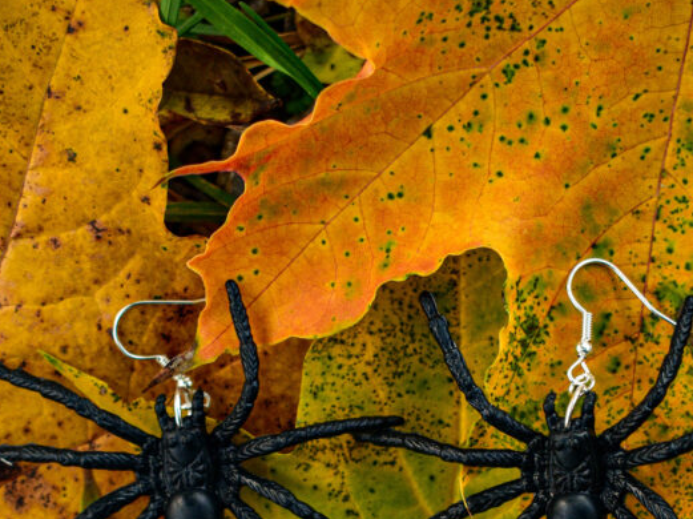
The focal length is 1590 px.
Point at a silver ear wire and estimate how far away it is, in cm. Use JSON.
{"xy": [585, 338], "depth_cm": 18.2}
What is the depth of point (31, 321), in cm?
19.8
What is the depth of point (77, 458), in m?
0.195
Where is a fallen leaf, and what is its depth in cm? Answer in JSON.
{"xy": [213, 87], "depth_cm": 21.2}
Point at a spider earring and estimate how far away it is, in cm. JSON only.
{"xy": [186, 483], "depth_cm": 19.3}
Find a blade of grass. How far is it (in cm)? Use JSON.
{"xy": [246, 32], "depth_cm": 20.6}
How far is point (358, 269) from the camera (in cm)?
18.2
